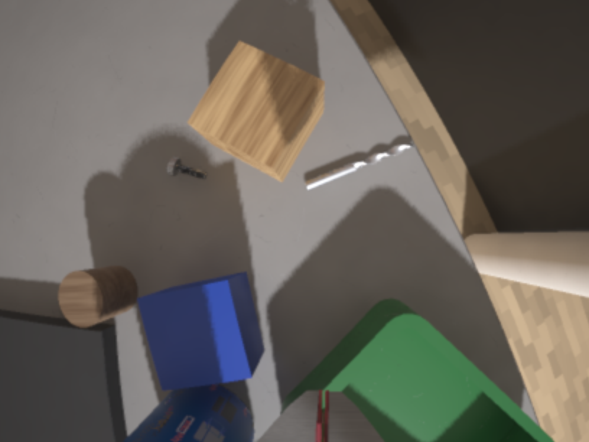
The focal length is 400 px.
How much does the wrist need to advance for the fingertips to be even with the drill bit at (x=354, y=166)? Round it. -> 11 cm.
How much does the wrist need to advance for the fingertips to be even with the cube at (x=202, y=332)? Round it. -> 7 cm.
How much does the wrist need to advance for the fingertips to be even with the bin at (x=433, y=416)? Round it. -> 12 cm.
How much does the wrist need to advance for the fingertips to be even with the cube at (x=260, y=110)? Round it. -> 6 cm.
